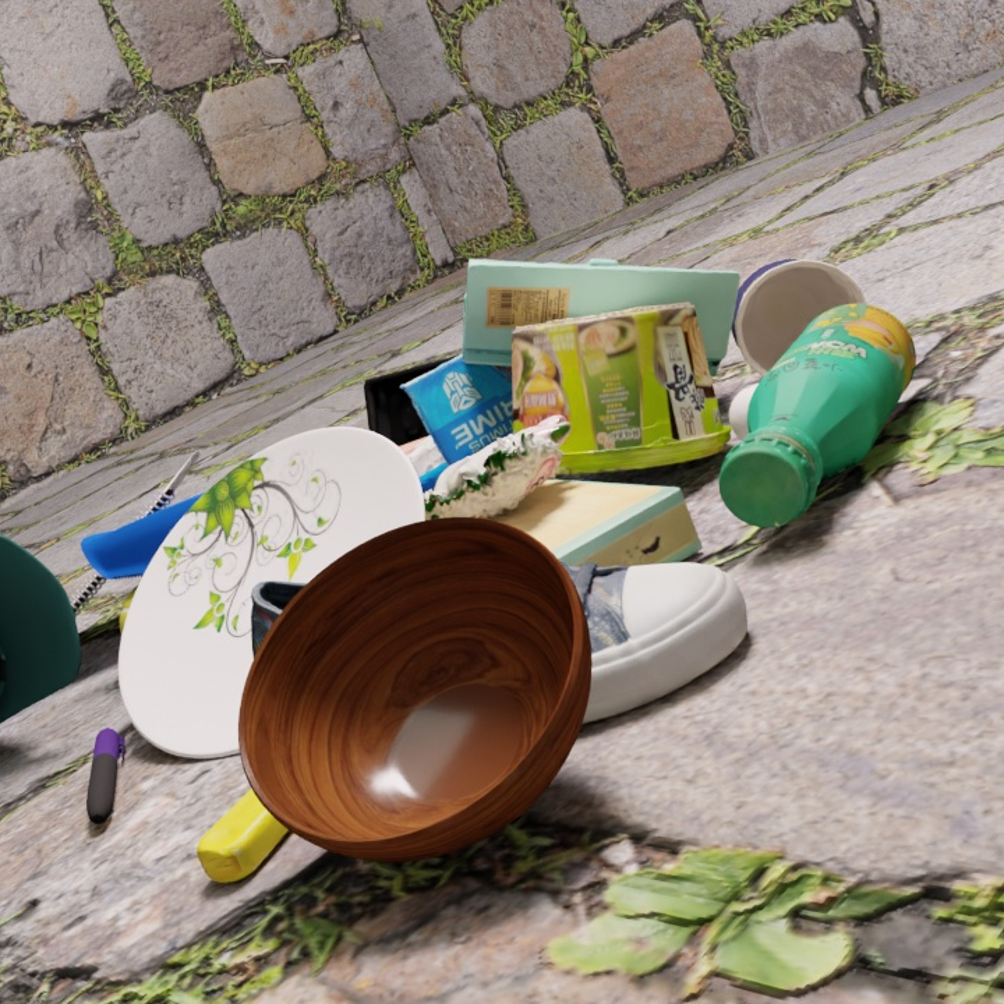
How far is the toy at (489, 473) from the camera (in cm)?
75.2
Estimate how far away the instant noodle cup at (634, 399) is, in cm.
83.6
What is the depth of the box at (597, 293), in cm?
91.3
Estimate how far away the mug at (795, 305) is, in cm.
91.2
